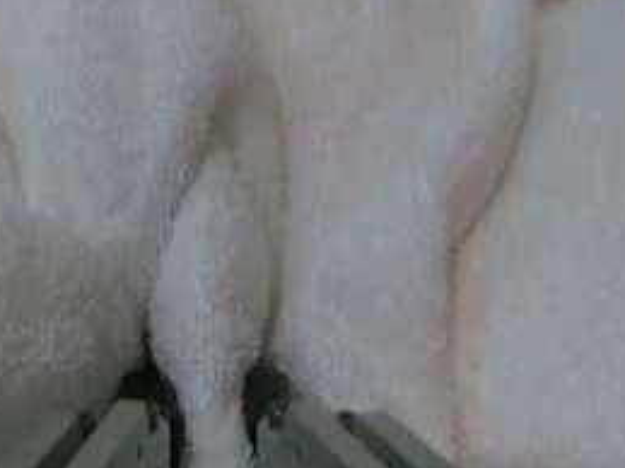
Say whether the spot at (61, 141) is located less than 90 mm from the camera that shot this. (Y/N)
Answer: N
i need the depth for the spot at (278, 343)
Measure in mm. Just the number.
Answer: 214
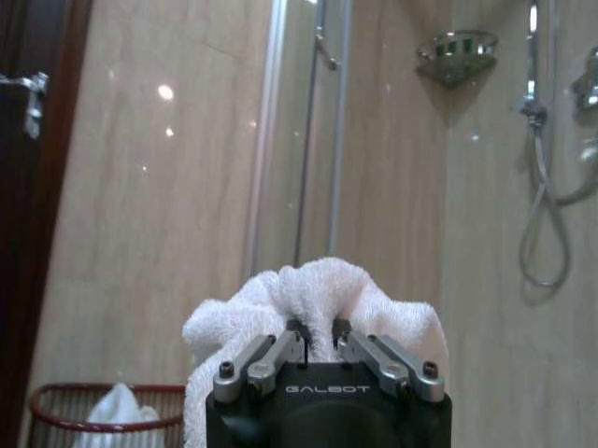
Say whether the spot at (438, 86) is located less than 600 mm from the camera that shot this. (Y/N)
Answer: N
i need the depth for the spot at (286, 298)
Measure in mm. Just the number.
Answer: 198
